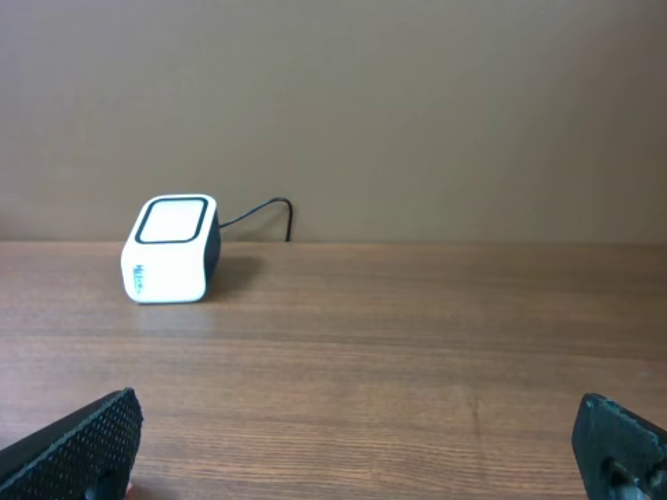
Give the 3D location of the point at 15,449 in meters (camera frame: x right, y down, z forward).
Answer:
(-0.047, 0.030, 0.069)

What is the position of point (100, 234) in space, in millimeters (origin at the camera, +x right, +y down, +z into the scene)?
(-345, -24, 686)

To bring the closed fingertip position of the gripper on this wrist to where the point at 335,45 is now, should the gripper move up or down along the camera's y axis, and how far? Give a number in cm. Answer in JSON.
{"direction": "up", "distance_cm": 28.0}

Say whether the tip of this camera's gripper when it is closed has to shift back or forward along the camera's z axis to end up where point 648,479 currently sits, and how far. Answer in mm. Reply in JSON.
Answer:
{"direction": "back", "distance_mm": 26}

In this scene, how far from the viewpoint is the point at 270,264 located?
587 millimetres

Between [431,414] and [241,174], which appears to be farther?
[241,174]

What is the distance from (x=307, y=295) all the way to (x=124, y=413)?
0.423 m

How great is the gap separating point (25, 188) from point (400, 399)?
0.619m

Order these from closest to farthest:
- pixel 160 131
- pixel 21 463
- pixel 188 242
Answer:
pixel 21 463 → pixel 188 242 → pixel 160 131

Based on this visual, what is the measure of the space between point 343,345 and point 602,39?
0.455 m

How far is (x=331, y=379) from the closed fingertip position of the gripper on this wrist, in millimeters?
297

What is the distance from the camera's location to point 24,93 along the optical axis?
0.605m

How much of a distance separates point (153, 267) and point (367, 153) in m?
0.294

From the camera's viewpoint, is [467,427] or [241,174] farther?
[241,174]

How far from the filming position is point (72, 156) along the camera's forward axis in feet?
2.085

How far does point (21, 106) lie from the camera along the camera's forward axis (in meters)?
0.613

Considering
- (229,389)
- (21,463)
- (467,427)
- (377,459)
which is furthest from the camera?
(229,389)

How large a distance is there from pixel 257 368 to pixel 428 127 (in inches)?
14.21

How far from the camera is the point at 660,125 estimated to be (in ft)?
1.748

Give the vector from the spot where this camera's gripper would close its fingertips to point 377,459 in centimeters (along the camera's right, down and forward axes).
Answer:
(2.6, 10.9, 21.4)

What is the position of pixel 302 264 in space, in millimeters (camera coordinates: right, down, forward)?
(-39, 19, 583)

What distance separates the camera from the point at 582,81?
0.522 m

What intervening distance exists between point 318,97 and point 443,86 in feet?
0.509

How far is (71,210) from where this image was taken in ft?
2.208

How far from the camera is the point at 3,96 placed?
0.610m

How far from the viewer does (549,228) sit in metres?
0.608

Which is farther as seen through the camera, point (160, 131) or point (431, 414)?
point (160, 131)
